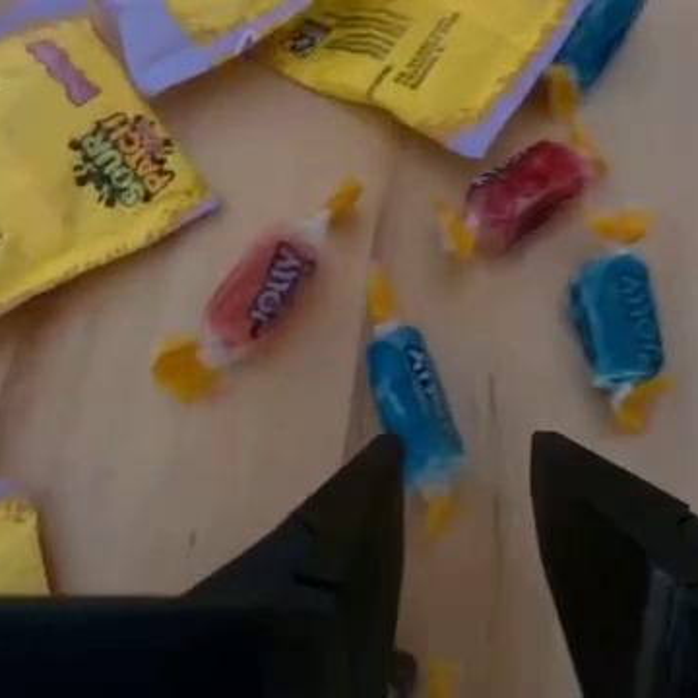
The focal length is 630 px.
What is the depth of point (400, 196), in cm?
15.6
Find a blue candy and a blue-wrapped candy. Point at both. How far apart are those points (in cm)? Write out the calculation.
Blue candy: at (588, 47), depth ~ 15.9 cm
Blue-wrapped candy: at (615, 318), depth ~ 13.5 cm
Offset in the image plane ~ 7.1 cm
Depth offset = 15.9 - 13.5 = 2.4 cm
Distance = sqrt(offset in the image plane**2 + depth offset**2) = sqrt(7.1**2 + 2.4**2) = 7.5 cm
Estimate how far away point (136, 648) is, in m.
0.035
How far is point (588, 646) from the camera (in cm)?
8.2
